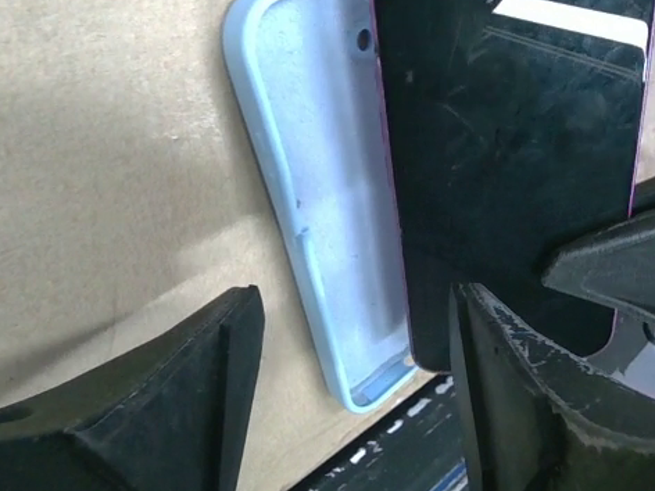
For the fingertips to be even with the purple phone @ 512,6, the arm must advance 5.1 cm.
To line the gripper up with the light-blue tray @ 296,36, it needs to move 1.6 cm to the left.
The lateral correction needed for the purple phone @ 512,6 is to the right.
